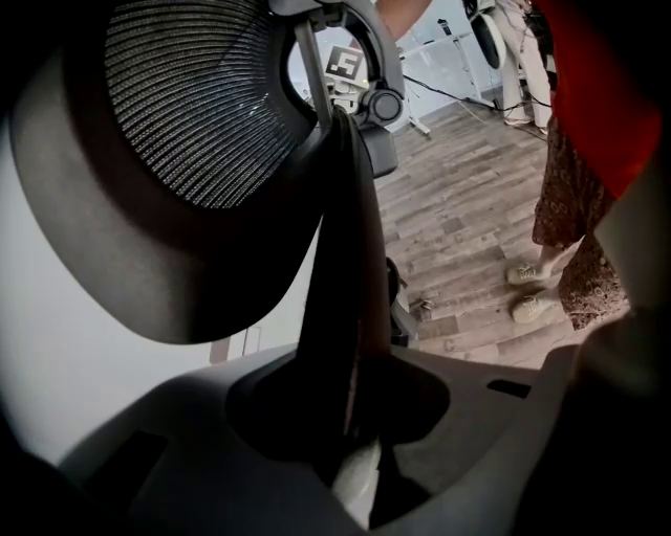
the spot at pixel (243, 345) vs the spot at pixel (435, 153) nearer - The spot at pixel (243, 345).
the spot at pixel (428, 219) camera distance - 1.1 m.
point-to-point distance the spot at pixel (243, 345)–the spot at pixel (439, 149) - 2.1 m.
depth at the spot at pixel (420, 152) - 1.4 m.
foreground pick, the spot at pixel (401, 205) vs the spot at pixel (406, 133) - The spot at pixel (401, 205).
sensor-to-spot at pixel (439, 149) distance - 1.2 m.
direct distance the spot at pixel (435, 153)–the spot at pixel (428, 219) - 0.8 m.
